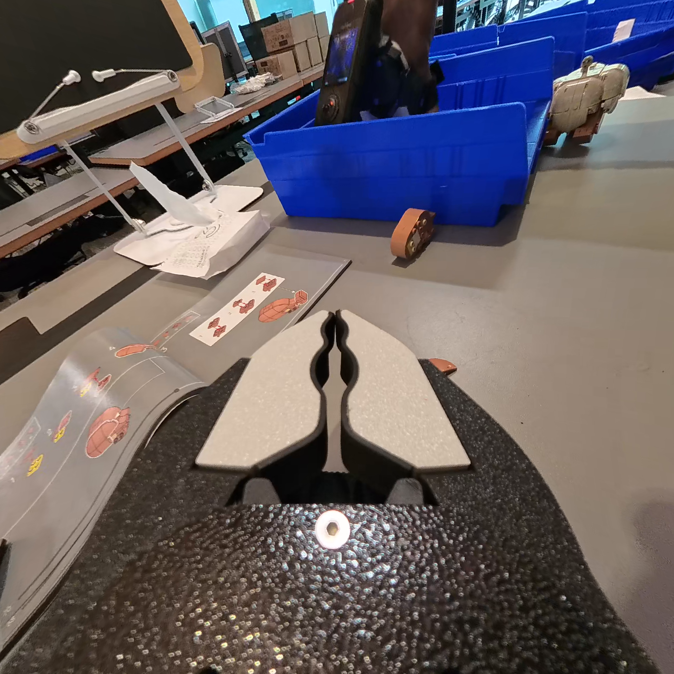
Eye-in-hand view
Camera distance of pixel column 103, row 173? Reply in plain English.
Estimated at 61.1 in.

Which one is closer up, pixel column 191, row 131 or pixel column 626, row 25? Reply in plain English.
Pixel column 626, row 25 sits closer.

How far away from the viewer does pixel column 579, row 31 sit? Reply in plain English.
Approximately 19.5 in.

